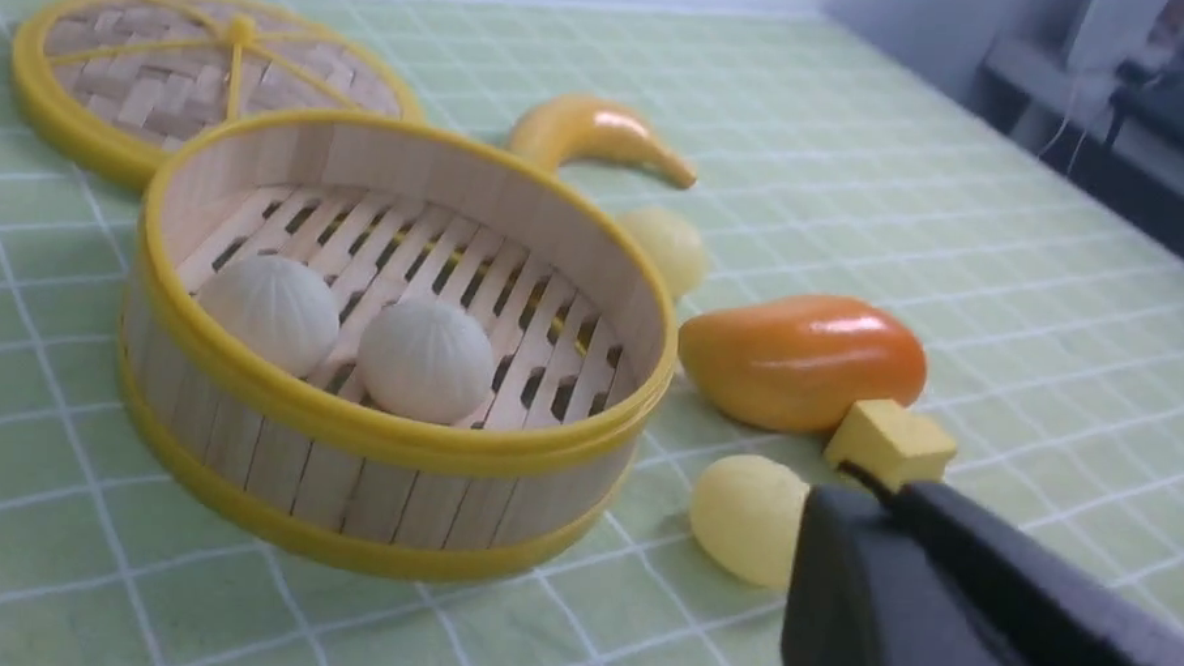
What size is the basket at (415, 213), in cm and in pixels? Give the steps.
True size: about 19.5 cm
Edge pixels: (127, 294), (655, 402)
Apparent size = sqrt((655 - 127)^2 + (402 - 294)^2) = 539 px
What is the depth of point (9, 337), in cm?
45.4
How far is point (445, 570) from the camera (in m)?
0.412
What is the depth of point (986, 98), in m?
1.446
